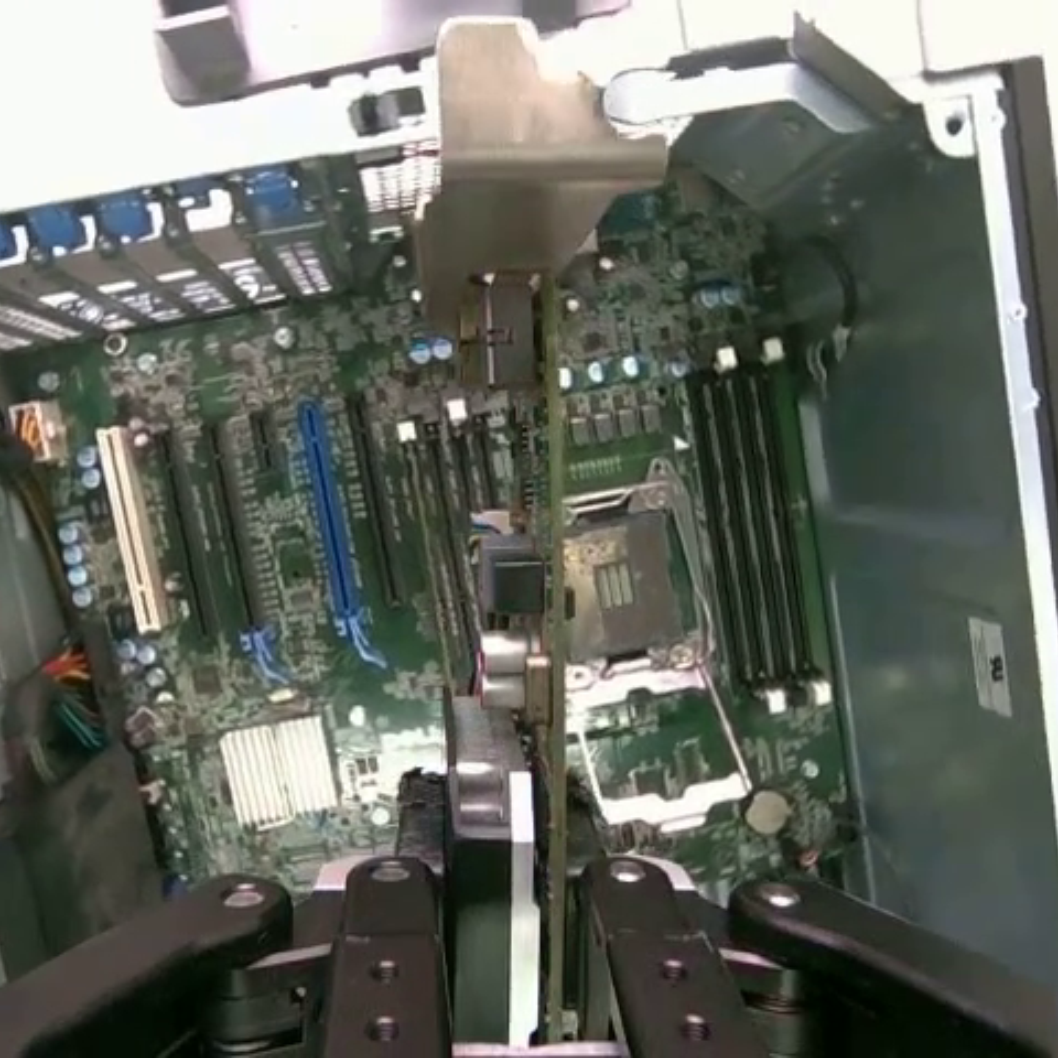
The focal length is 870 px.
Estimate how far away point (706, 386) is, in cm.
36.9
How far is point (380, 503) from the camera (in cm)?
37.0
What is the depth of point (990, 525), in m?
0.25
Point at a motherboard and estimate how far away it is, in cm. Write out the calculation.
Location: (287, 486)
Edge pixels: (117, 660), (806, 513)
Size in the image = √((806 − 117)² + (660 − 513)²) = 705 px
Real size ≈ 30.4 cm
Depth = focal length × real size / size in the image = 870 × 30.4 / 705 = 37.5 cm
